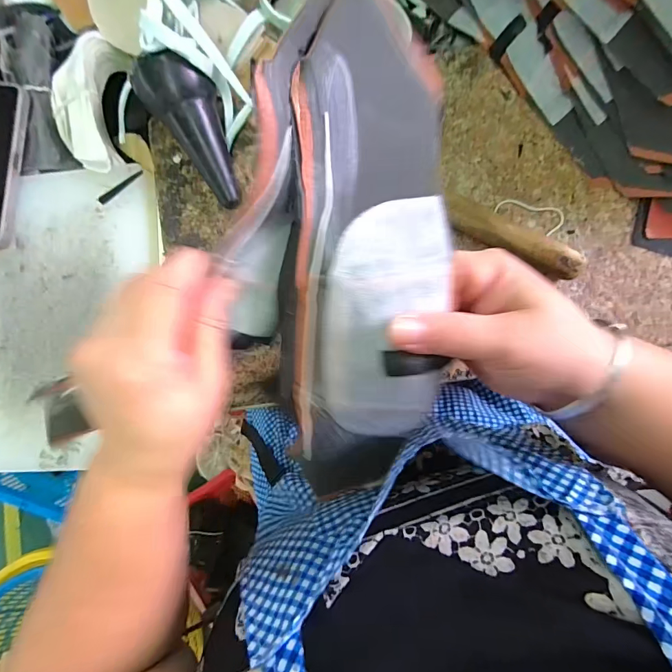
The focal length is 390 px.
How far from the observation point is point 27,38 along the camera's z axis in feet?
1.283

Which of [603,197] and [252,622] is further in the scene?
[603,197]

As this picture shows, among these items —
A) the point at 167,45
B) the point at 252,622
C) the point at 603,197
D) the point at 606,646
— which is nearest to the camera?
the point at 606,646

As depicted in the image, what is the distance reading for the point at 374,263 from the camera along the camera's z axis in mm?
184

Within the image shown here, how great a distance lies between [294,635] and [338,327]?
0.146 metres

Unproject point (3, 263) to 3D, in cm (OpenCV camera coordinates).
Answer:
(-33.3, -7.3, 37.8)

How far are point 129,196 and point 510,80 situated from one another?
0.376 m

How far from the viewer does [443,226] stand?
189mm

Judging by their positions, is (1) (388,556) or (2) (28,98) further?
(2) (28,98)

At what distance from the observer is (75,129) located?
36.1 cm

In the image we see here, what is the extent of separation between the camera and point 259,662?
0.601ft

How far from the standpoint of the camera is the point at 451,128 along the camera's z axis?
0.355 m

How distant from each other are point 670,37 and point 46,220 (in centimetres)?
53.3

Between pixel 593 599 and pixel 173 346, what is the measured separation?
0.210 metres

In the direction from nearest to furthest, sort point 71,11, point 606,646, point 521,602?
point 606,646 < point 521,602 < point 71,11

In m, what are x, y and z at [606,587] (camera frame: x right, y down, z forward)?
(0.113, 0.105, 0.168)

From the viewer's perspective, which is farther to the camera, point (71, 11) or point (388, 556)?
point (71, 11)

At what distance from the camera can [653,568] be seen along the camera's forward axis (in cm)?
17.2

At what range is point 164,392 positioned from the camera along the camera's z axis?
0.577 ft

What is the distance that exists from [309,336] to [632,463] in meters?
0.226

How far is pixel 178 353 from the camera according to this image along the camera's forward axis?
179 millimetres

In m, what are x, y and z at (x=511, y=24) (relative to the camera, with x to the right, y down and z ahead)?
(0.149, -0.267, 0.327)

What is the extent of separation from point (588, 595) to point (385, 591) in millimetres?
88
